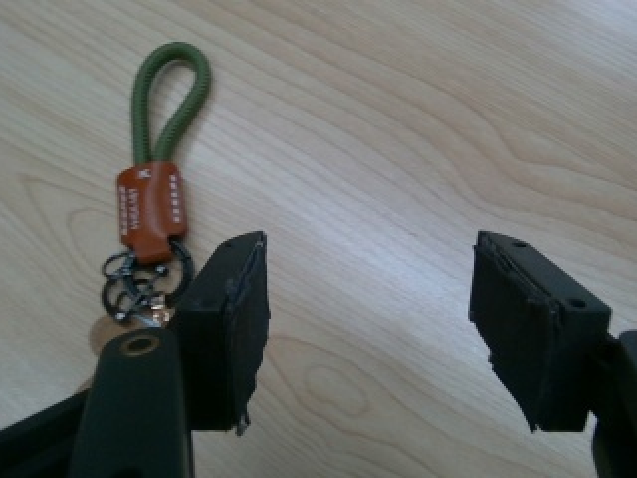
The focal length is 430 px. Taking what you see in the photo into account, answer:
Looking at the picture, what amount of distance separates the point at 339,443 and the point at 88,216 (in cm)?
13.6

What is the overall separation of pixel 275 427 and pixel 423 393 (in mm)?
54

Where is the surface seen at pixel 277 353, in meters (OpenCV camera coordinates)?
(-0.015, 0.043, 0.162)

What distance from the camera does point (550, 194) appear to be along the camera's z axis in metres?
0.173

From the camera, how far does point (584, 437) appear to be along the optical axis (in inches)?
5.73

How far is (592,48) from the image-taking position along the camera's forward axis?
19.3 centimetres

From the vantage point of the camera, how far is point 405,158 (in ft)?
0.598

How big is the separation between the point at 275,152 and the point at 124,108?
0.247 ft

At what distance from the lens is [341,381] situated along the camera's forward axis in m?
0.157

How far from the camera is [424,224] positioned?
0.173 meters

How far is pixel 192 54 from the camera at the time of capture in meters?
0.198

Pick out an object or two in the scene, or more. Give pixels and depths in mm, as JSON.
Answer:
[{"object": "keychain", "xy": [158, 170], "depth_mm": 174}]

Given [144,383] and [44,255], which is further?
[44,255]

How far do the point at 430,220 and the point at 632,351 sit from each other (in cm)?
11.4

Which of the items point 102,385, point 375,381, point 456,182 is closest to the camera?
point 102,385

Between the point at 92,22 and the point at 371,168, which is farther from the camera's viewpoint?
the point at 92,22

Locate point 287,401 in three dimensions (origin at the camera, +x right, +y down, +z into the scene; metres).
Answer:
(-0.011, 0.059, 0.156)

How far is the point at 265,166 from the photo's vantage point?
18.6 cm
